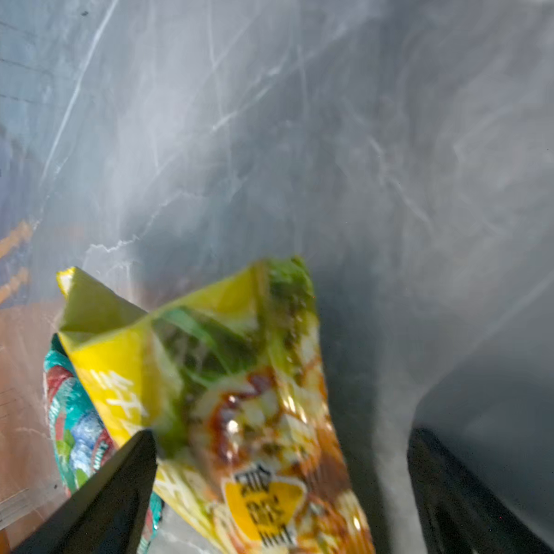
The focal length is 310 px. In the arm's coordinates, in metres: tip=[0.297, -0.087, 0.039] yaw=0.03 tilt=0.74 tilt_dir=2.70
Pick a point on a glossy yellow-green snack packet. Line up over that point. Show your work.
Glossy yellow-green snack packet: at (206, 370)
Where the gripper would land: (277, 446)
Error right in the picture ≈ -0.006 m
Error up in the picture ≈ 0.029 m
Picture right, in the arm's axes = (cos(yaw), sin(yaw)) = (cos(0.03), sin(0.03)) = (1.000, 0.030)
Picture up, in the arm's axes = (-sin(yaw), cos(yaw)) = (-0.030, 1.000)
Move = error right * picture right + error up * picture up = -0.006 * (1.000, 0.030) + 0.029 * (-0.030, 1.000) = (-0.007, 0.029) m
Target = tip + move = (0.297, -0.087) + (-0.007, 0.029) = (0.290, -0.058) m
Length of the move = sqrt((-0.007)^2 + 0.029^2) = 0.030 m
Lined up before moving (within 0.02 m)? 0.030 >= 0.02, so no
